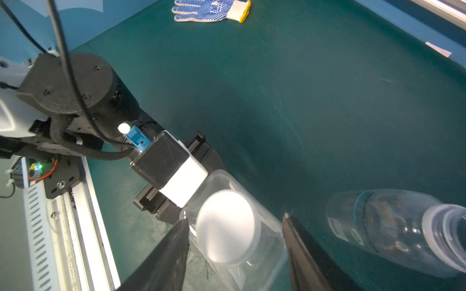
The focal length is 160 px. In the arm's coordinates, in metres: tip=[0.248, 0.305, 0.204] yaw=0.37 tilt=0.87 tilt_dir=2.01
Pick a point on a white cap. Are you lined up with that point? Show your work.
White cap: pixel (227, 230)
Spot straight below the gripper: (234, 229)
Gap right in the picture ≈ -0.004 m
Gap up in the picture ≈ -0.001 m
Picture right, in the arm's axes = (cos(yaw), sin(yaw)) = (cos(0.37), sin(0.37)) = (0.932, 0.362)
Picture up, in the arm's axes = (-sin(yaw), cos(yaw)) = (-0.362, 0.932)
Move = gap right × picture right + gap up × picture up = -0.004 × (0.932, 0.362) + (-0.001) × (-0.362, 0.932) = (-0.003, -0.002) m
Target = tip + move = (0.248, 0.305) + (-0.003, -0.002) = (0.245, 0.303) m
Length of the move = √((-0.003)² + (-0.002)²) = 0.004 m
Lined up (within 0.02 m)? 0.004 < 0.02, so yes
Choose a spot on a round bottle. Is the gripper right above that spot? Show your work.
Round bottle: pixel (393, 231)
Spot straight below the gripper: (234, 229)
Gap right in the picture ≈ 0.135 m
Gap up in the picture ≈ -0.006 m
Picture right, in the arm's axes = (cos(yaw), sin(yaw)) = (cos(0.37), sin(0.37)) = (0.932, 0.362)
Picture up, in the arm's axes = (-sin(yaw), cos(yaw)) = (-0.362, 0.932)
Move = gap right × picture right + gap up × picture up = 0.135 × (0.932, 0.362) + (-0.006) × (-0.362, 0.932) = (0.128, 0.043) m
Target = tip + move = (0.248, 0.305) + (0.128, 0.043) = (0.376, 0.348) m
Length of the move = √(0.128² + 0.043²) = 0.135 m
Lined up (within 0.02 m)? 0.135 ≥ 0.02, so no
